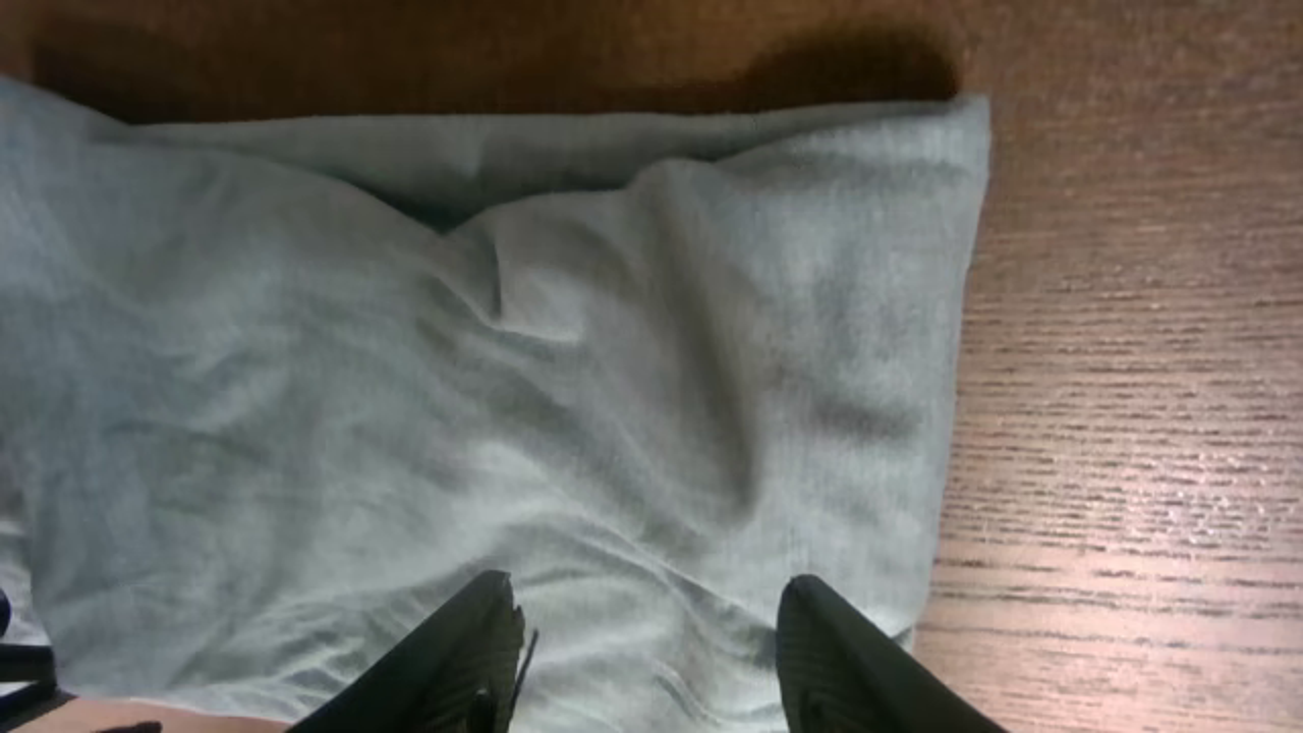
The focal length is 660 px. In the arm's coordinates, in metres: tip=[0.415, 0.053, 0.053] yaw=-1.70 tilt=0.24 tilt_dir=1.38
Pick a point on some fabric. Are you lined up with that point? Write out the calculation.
Fabric: at (418, 349)
Going straight down, the gripper lands at: (683, 490)
Error right in the picture ≈ -0.058 m
Error up in the picture ≈ 0.019 m
Picture right, in the arm's axes = (cos(yaw), sin(yaw)) = (cos(-1.70), sin(-1.70)) = (-0.129, -0.992)
Picture up, in the arm's axes = (-sin(yaw), cos(yaw)) = (0.992, -0.129)
Move = error right × picture right + error up × picture up = -0.058 × (-0.129, -0.992) + 0.019 × (0.992, -0.129) = (0.026, 0.055) m
Goal = tip + move = (0.415, 0.053) + (0.026, 0.055) = (0.441, 0.108) m
Distance to move = √(0.026² + 0.055²) = 0.061 m
Lined up (within 0.02 m)? 0.061 ≥ 0.02, so no
